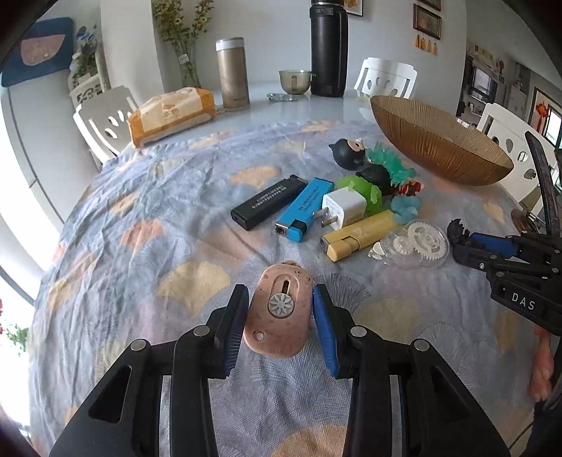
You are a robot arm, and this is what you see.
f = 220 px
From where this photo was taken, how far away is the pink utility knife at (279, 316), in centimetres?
10.7 centimetres
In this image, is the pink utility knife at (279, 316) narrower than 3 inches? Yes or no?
yes
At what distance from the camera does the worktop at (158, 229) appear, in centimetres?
18.9 centimetres
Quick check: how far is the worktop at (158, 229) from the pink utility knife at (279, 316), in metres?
0.152 metres
